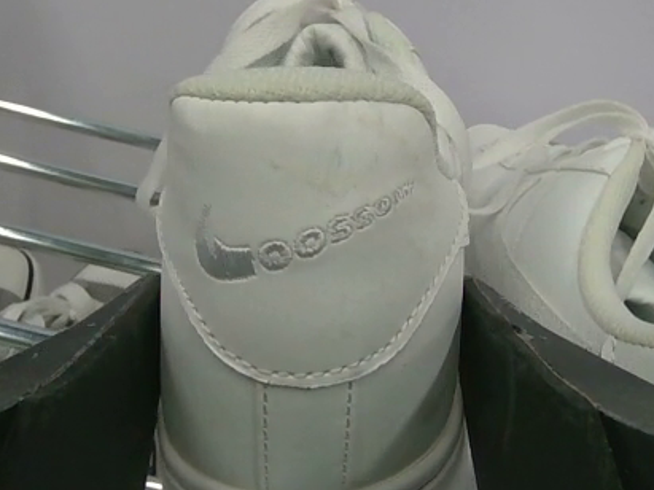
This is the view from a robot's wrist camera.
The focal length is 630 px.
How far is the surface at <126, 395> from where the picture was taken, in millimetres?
about 98 mm
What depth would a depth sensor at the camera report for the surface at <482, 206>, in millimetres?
about 244 mm
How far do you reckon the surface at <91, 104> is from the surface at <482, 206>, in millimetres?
about 346 mm
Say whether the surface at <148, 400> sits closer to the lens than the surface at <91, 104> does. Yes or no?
yes
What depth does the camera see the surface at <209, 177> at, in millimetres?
about 99 mm
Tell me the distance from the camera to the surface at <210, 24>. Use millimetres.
about 415 mm
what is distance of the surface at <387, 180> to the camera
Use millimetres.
about 100 mm
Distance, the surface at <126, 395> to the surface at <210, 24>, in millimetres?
about 364 mm
